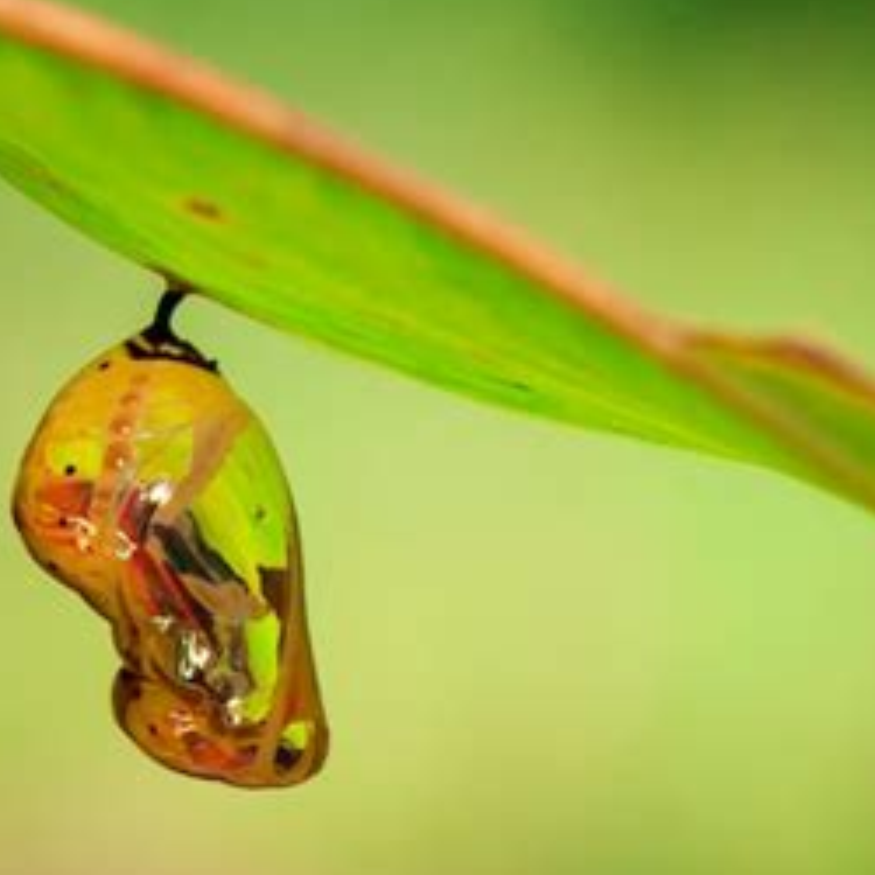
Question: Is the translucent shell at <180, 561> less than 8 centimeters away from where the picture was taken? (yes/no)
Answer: No

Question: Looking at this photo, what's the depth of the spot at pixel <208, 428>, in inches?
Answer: About 6.0 inches from the camera.

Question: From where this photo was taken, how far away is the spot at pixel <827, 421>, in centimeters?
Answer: Roughly 9.9 centimeters from the viewpoint.

